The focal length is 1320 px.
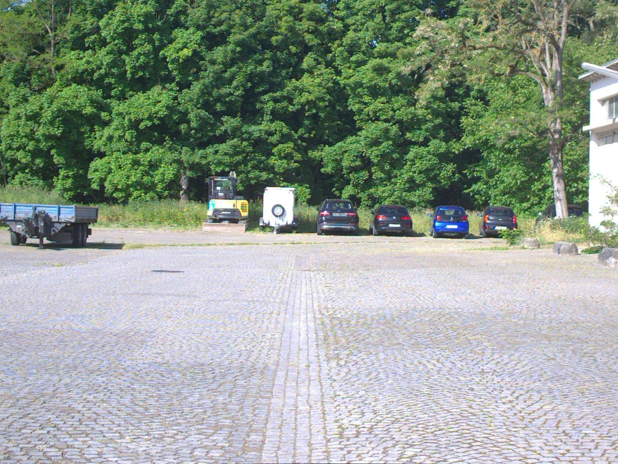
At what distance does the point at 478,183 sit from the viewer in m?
79.4

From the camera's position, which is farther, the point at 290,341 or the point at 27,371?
the point at 290,341

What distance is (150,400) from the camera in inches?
398

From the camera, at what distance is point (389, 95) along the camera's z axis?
239ft

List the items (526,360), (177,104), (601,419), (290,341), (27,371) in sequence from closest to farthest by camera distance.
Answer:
1. (601,419)
2. (27,371)
3. (526,360)
4. (290,341)
5. (177,104)

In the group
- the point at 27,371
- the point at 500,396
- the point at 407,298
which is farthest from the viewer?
the point at 407,298

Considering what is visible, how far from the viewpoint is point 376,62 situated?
73.6 meters

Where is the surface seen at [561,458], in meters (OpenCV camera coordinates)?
(1.51, 1.35, 7.93)

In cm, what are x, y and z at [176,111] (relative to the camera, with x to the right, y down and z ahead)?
(-704, -632, 7038)

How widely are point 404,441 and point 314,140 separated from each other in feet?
220

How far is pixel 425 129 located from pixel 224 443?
211 feet

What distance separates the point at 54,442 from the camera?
844cm

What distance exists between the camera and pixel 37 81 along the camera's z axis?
76849 mm

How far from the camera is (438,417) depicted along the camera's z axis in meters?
9.44

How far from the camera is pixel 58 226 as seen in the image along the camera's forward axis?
41.9 m

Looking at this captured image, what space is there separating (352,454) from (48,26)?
74691 millimetres

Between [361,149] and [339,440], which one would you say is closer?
[339,440]

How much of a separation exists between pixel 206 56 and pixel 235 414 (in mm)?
63847

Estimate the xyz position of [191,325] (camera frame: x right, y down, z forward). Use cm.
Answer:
(-144, 113, 1618)

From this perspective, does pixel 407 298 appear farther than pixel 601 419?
Yes

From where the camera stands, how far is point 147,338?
14549mm

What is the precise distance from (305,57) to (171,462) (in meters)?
66.9

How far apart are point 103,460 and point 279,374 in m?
4.30
